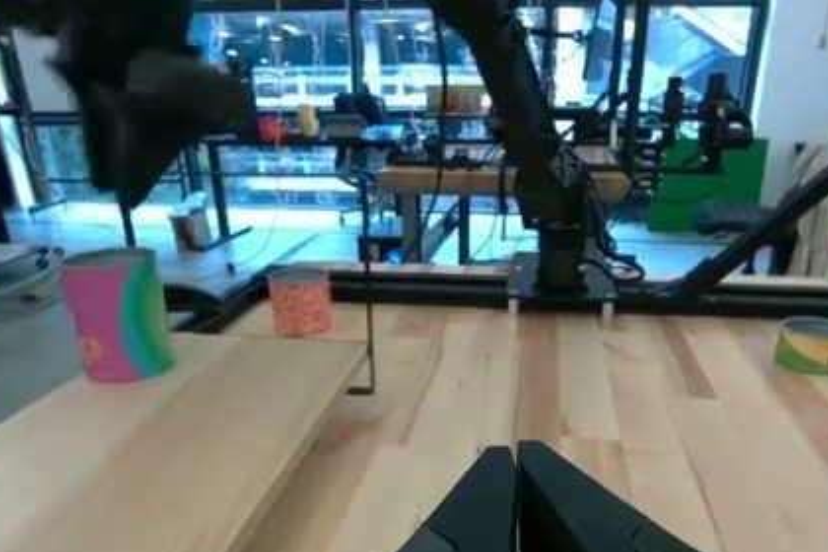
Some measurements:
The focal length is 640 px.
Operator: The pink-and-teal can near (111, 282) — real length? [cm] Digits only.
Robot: 9.3
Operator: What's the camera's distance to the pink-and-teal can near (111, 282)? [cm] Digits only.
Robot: 42.5
